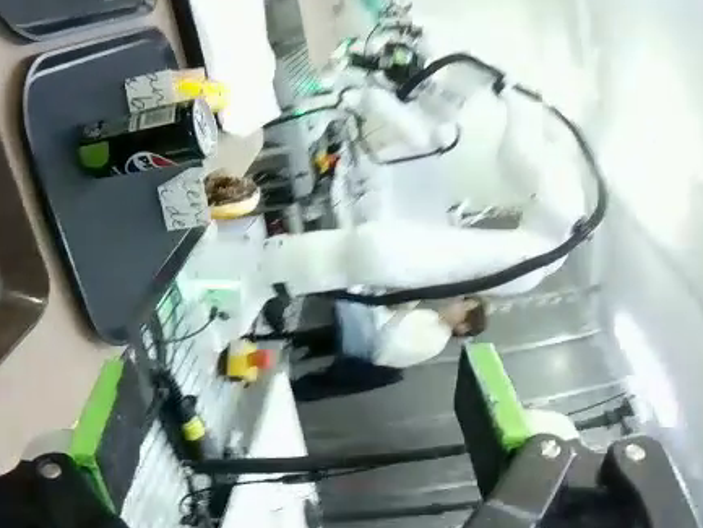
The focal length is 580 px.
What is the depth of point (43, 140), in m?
0.440
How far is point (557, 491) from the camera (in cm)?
7.6
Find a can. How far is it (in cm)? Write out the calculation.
Location: (168, 135)
Edges: (78, 156), (216, 126)
Size in pixels = sqrt((216 - 78)**2 + (156 - 126)**2) = 141 px
Physical size ~ 12.5 cm
Distance from the camera = focal length * physical size / size in pixels = 580 * 12.5 / 141 = 51.4 cm
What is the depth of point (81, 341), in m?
0.459
